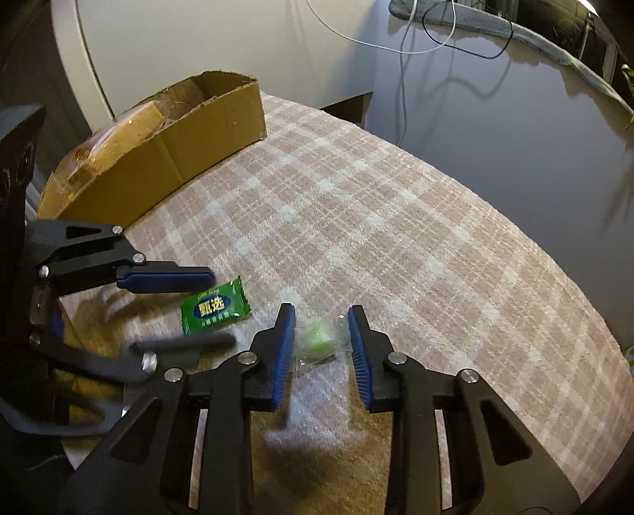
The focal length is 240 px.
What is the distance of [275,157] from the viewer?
8.11 inches

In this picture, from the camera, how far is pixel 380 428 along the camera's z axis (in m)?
0.09

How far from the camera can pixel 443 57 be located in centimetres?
36.9

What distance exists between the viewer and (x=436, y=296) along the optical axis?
130mm

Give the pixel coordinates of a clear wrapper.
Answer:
(319, 341)

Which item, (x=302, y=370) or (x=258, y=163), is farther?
(x=258, y=163)

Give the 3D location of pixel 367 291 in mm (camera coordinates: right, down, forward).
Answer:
(28, 23, 135)

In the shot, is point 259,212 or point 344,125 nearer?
point 259,212

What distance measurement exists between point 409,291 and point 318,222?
74mm

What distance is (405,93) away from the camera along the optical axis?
20.58 inches

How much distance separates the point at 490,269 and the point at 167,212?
0.832 ft

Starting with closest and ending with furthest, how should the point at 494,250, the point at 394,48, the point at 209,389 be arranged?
1. the point at 209,389
2. the point at 494,250
3. the point at 394,48

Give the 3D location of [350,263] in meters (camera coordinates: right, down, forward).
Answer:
(0.019, 0.008, 0.145)

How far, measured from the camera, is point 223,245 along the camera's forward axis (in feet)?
0.52

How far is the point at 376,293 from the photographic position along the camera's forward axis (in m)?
0.13

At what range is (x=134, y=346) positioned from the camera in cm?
8.3

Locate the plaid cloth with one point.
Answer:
(396, 222)

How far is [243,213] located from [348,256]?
8.2 cm

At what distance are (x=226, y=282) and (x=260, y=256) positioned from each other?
2.7 cm
